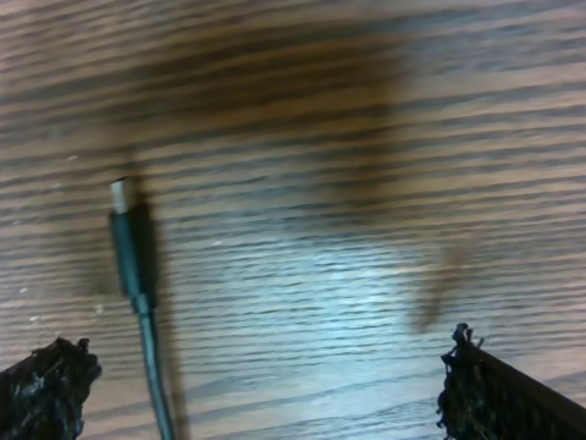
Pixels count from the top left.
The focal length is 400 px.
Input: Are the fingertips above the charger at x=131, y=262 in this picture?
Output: no
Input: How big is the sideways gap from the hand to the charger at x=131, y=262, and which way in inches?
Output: left by 1.3
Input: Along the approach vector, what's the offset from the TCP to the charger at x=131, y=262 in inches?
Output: 0.3
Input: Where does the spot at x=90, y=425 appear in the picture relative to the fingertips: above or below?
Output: below
